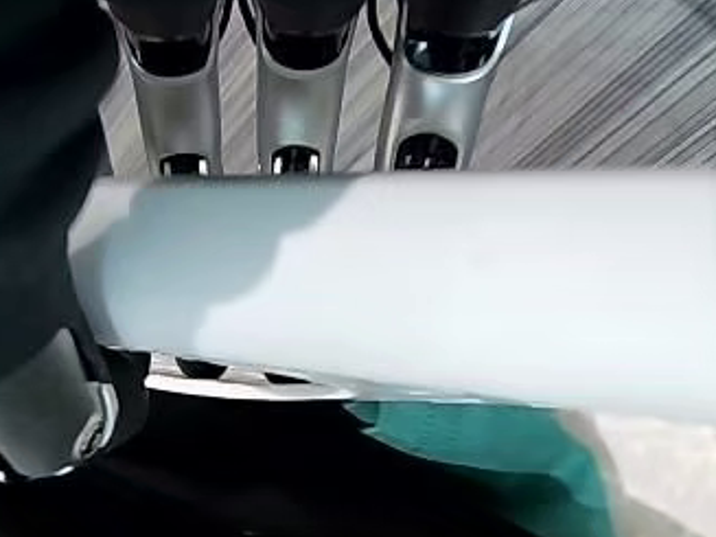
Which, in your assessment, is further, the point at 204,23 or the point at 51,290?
the point at 204,23

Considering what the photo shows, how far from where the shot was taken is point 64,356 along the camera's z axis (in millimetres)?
80

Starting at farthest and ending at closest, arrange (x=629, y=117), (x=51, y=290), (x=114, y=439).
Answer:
(x=629, y=117)
(x=114, y=439)
(x=51, y=290)

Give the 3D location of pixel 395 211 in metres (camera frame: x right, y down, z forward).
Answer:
(0.004, -0.006, 0.077)

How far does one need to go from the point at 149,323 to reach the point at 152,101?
0.059 metres

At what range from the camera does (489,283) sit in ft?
0.236

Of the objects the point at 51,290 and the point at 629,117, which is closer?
the point at 51,290

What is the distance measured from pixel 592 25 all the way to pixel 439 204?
0.668m

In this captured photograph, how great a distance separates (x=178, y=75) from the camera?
0.127 m

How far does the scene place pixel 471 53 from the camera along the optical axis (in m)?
0.112

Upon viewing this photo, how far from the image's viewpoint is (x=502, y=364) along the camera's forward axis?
0.076 metres

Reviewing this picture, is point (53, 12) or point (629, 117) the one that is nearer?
point (53, 12)

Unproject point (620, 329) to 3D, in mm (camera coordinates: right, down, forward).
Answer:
(24, 6, 69)

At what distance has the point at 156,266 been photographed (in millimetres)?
85

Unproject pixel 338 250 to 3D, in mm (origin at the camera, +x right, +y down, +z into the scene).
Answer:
(-2, -2, 77)

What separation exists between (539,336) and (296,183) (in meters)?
0.032

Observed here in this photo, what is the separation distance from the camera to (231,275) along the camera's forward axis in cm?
8.2

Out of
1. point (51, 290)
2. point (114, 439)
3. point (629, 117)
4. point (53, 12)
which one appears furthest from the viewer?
point (629, 117)

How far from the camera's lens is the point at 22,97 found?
0.169ft

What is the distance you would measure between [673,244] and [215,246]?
0.046 m

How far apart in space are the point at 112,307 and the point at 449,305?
0.044 m

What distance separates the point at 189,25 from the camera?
0.368ft
